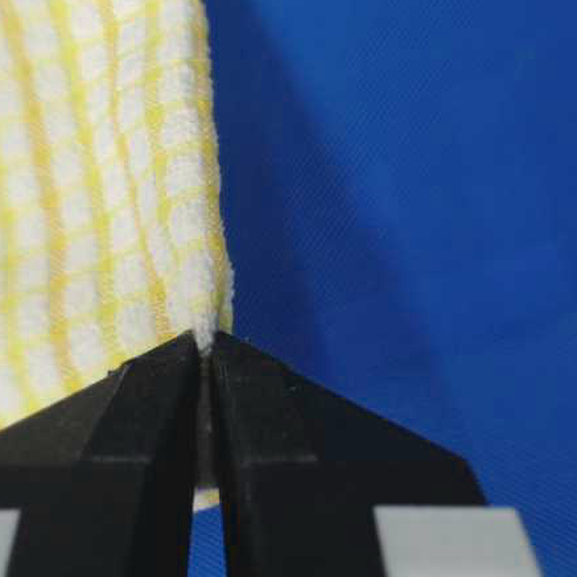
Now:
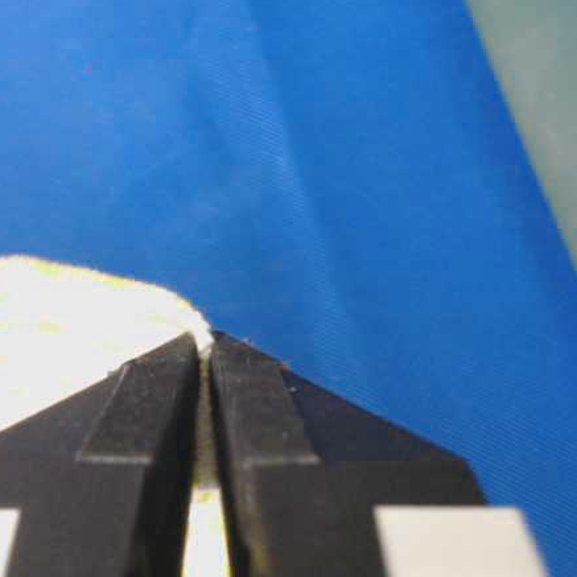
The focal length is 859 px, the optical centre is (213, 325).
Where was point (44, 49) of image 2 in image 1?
out of view
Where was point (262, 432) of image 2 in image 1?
on the gripper
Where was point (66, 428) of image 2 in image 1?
on the gripper
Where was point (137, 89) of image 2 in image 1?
out of view
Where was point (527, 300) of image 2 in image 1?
out of view
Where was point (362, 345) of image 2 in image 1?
out of view
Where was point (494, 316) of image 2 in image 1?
out of view
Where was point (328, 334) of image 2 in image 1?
out of view
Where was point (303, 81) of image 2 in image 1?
out of view
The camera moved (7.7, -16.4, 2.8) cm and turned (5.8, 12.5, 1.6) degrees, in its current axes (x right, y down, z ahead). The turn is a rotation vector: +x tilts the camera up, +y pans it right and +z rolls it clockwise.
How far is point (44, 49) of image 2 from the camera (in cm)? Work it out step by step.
Same point in image 1: out of view, so can't triangulate
Depth ≈ 29.1 cm
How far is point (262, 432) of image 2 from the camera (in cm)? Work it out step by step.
Same point in image 1: it moves with the camera, so can't triangulate
Depth ≈ 9.4 cm
